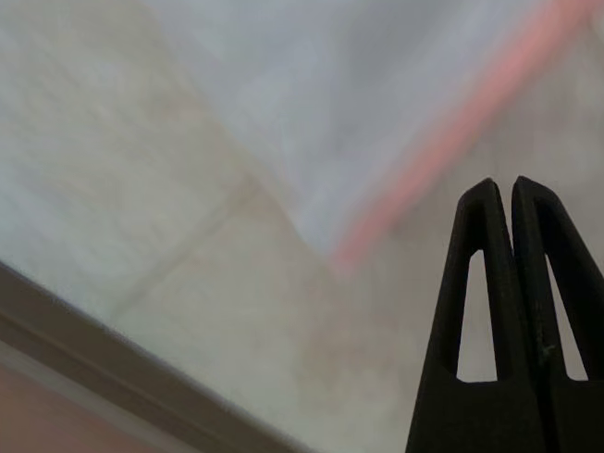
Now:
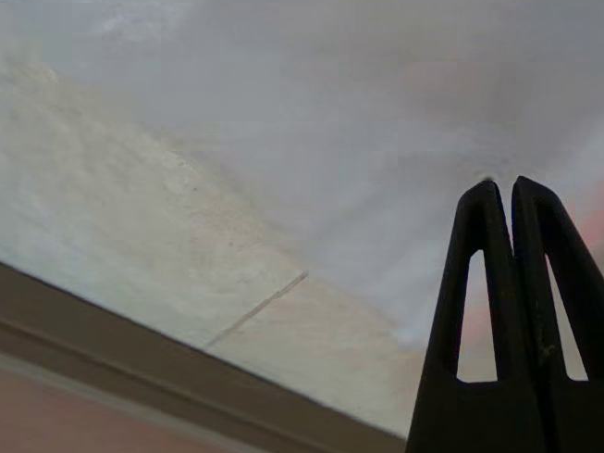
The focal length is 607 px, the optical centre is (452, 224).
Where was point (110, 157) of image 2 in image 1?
[44, 82]
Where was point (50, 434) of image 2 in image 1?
out of view
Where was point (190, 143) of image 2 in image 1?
[122, 68]
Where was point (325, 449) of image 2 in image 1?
[220, 435]
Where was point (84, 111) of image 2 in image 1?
[28, 31]
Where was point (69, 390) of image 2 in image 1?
out of view
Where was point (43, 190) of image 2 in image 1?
out of view
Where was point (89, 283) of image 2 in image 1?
out of view
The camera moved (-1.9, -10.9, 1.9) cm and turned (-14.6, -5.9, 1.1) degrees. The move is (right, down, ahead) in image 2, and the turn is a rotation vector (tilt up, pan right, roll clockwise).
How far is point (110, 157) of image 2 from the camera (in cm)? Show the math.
In image 1: (44, 82)
Lens distortion: small
Without the rotation = (44, 82) rotated by (14.6, 5.9, -1.1) degrees = (93, -72)
Parallax in y = -72 - 157 = -229 px
Pixels from centre = -72 - 224 = -296 px
Depth = (focal length × move down - pixels from centre × move ahead) / parallax = (607 × (-10.9) - (-296) × 1.9) / (-229) = (-6616.3 - (-562.4)) / (-229) = -6053.9 / (-229) = 26.4 cm
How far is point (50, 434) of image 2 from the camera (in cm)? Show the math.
In image 1: out of view, so can't triangulate
Depth by eye ≈ 28.5 cm
